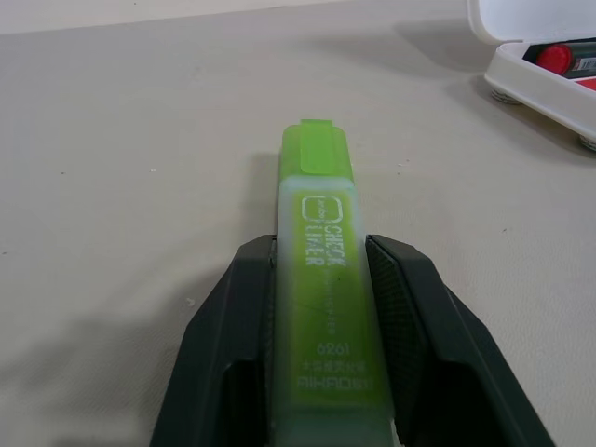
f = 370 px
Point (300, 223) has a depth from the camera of 10.3 centimetres.
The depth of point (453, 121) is 19.3 centimetres.
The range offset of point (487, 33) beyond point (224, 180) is 5.9 centimetres.
